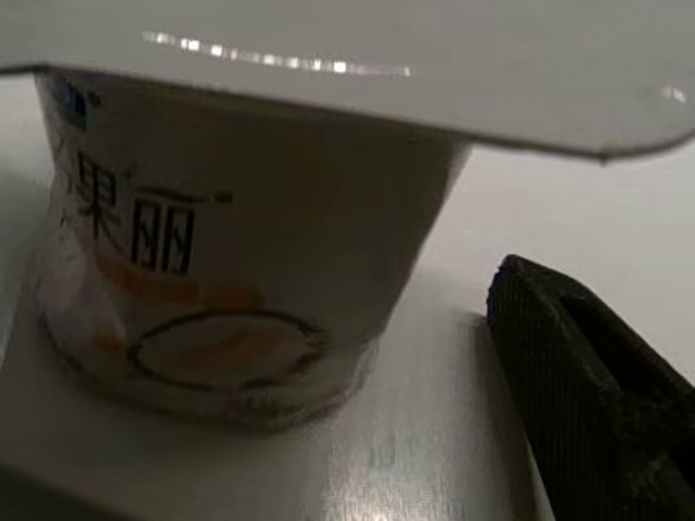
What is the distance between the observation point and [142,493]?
4.25 inches

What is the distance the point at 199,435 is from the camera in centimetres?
11.4

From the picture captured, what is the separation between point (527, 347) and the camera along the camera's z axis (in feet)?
0.394

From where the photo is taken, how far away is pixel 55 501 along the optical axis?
4.19 inches
